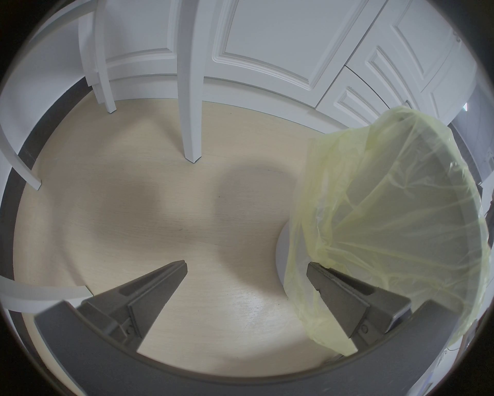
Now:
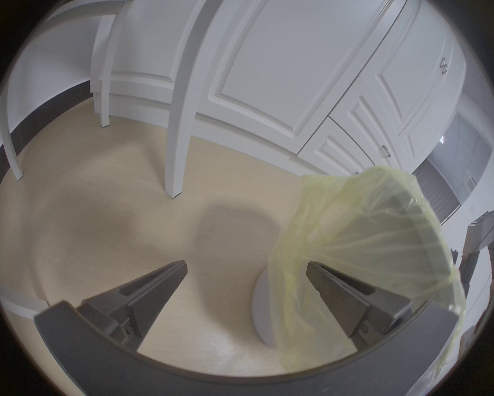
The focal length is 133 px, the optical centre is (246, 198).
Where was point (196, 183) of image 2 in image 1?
[214, 146]
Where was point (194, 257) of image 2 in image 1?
[220, 215]
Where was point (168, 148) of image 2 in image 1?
[182, 114]
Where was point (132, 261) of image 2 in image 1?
[163, 226]
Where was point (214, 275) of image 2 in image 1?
[241, 230]
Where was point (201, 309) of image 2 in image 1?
[231, 263]
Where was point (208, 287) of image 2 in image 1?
[235, 242]
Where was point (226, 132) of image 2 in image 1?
[237, 92]
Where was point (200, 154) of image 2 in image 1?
[214, 117]
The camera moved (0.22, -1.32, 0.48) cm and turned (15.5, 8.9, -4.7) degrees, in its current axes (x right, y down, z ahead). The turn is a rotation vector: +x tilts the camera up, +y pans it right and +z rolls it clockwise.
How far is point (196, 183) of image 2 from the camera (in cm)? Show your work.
In image 1: (214, 146)
Lens distortion: small
Without the rotation = (214, 146) rotated by (-15.5, -8.9, 4.7) degrees = (197, 180)
Shift in y = 180 - 183 = -3 px, too small to triangulate
Estimated depth ≈ 29.6 cm
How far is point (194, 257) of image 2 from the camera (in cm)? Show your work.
In image 1: (220, 215)
Lens distortion: too large to triangulate
Estimated depth ≈ 19.9 cm
